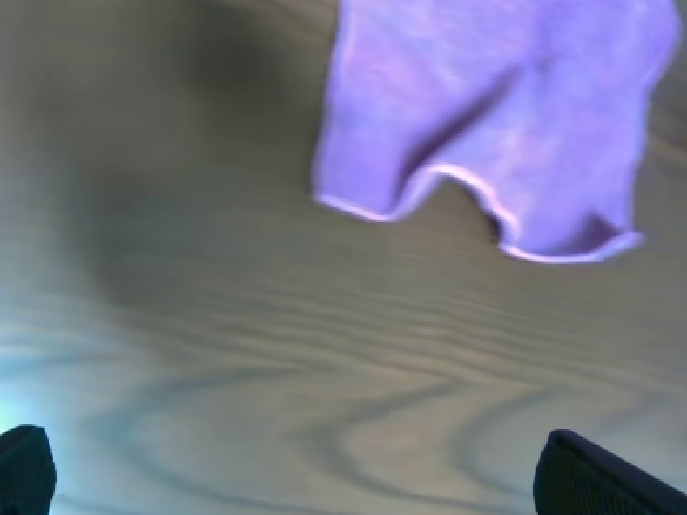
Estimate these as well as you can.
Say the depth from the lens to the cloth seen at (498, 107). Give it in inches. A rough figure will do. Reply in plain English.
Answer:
13in from the camera.
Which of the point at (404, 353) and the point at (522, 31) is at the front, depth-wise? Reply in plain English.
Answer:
Looks like the point at (404, 353).
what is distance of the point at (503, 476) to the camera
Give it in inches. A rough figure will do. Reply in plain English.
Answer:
I'd say 14in.
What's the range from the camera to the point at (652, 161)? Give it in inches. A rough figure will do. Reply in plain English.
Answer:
About 17in.
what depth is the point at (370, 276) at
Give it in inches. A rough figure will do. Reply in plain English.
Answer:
Approximately 12in.
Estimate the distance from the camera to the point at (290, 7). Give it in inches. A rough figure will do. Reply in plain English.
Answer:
Estimated at 12in.
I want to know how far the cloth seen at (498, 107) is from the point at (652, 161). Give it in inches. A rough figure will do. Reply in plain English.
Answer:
Estimated: 7in.
